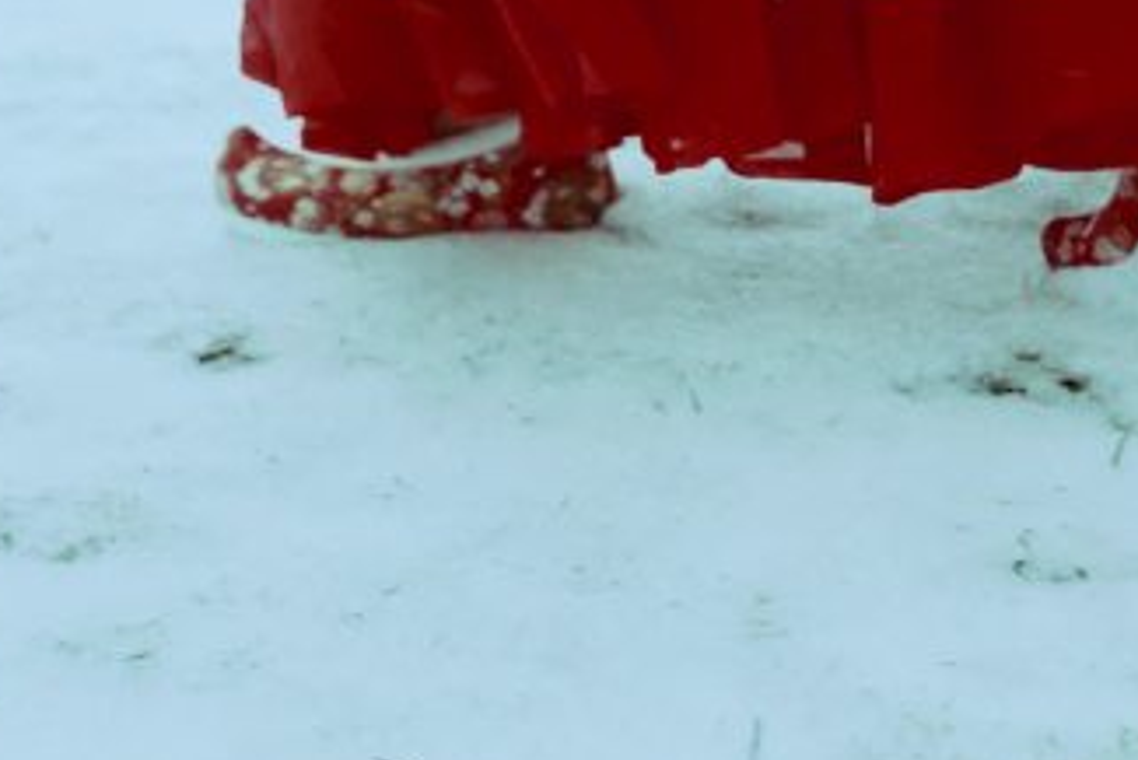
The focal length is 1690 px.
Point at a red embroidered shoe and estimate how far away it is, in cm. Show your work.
Location: (411, 190)
Edge pixels: (218, 183), (614, 197)
Size in pixels = sqrt((614 - 218)^2 + (197 - 183)^2) = 396 px
Actual size ≈ 24.5 cm
Depth = focal length * actual size / size in pixels = 1690 * 24.5 / 396 = 104.6 cm
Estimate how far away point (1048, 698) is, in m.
0.627
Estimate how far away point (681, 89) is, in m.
0.855
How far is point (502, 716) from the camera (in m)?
0.627
